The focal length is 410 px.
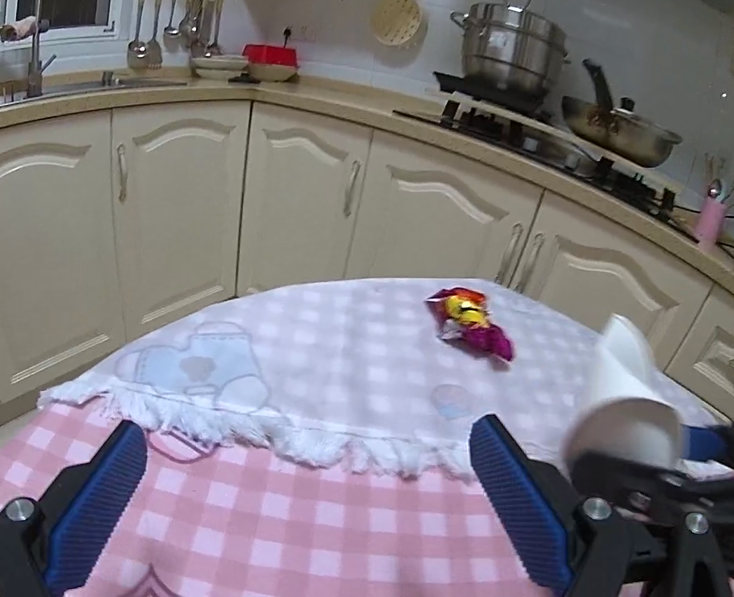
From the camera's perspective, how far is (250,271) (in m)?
1.296

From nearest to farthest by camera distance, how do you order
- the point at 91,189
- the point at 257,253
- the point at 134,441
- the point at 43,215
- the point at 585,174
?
1. the point at 134,441
2. the point at 43,215
3. the point at 91,189
4. the point at 585,174
5. the point at 257,253

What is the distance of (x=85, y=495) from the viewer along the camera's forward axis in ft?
0.217

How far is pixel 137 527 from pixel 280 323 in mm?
165

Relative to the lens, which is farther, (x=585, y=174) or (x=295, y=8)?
(x=295, y=8)

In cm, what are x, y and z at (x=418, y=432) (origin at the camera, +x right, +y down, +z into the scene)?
(2.9, 7.3, 21.6)

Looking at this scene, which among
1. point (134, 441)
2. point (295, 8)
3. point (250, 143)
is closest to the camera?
point (134, 441)

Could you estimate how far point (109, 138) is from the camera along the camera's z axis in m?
0.740

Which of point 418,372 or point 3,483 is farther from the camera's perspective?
point 418,372

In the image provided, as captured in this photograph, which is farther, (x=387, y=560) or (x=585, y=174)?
(x=585, y=174)

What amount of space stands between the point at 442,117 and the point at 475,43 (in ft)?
0.796

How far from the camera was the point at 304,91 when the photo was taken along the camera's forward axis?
1.138m

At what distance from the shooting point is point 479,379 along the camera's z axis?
26.7 cm

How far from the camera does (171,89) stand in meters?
0.821

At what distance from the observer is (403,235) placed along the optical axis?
3.127 ft

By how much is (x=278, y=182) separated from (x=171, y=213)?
1.019 feet

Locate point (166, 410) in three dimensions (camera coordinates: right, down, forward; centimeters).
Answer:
(-10.0, 5.7, 18.4)

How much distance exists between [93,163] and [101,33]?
0.773m

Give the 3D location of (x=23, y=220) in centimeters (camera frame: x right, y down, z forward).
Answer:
(-71.4, -17.5, 63.1)

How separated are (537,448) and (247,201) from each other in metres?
1.144

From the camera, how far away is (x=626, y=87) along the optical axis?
0.967m

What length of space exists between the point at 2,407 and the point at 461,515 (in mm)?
1140

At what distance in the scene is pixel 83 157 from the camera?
70.3cm
